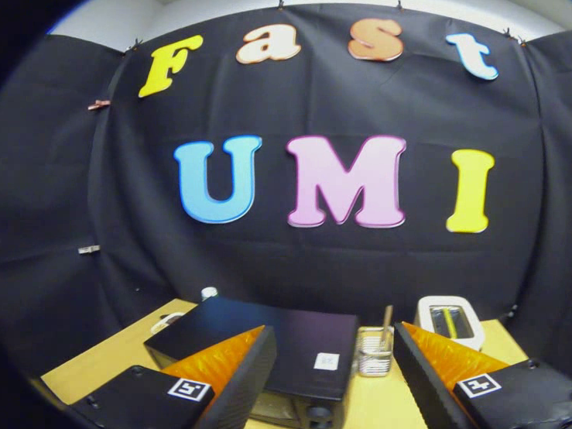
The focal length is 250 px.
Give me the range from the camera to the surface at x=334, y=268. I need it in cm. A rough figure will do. The camera is 70 cm from the surface at x=334, y=268.
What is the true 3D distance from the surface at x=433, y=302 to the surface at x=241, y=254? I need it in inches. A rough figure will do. My estimate is 22 in.
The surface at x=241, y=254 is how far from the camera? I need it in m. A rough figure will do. Somewhere near 0.76 m.
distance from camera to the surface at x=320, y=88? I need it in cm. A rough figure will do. The surface at x=320, y=88 sits about 63 cm away.
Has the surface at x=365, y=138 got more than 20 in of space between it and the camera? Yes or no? yes
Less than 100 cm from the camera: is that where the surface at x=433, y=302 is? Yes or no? yes
